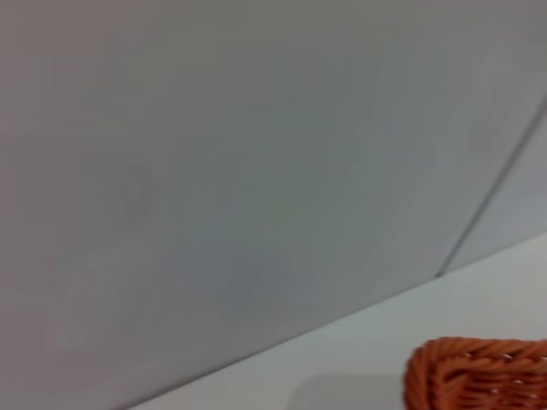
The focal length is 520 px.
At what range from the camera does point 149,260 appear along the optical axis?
8.44 inches

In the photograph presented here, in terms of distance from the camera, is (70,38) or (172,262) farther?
(172,262)

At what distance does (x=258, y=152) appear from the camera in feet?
0.670

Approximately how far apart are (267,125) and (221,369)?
0.177 meters

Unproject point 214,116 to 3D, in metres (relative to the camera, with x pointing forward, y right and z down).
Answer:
(0.180, -0.018, -0.031)

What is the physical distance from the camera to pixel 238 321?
0.290 metres

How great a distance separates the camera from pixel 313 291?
312mm

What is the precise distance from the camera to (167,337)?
0.865 ft

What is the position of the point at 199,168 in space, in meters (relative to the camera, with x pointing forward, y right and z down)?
(0.193, -0.025, -0.014)

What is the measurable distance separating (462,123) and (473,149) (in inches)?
1.27

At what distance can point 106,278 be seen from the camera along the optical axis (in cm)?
20.9

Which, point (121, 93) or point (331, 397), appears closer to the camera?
point (121, 93)

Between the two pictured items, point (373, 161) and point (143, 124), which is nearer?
point (143, 124)

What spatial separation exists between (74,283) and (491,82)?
213 millimetres

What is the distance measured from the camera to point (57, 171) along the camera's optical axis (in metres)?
0.161

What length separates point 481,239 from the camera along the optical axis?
0.403 metres

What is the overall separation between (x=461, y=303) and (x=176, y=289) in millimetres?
246
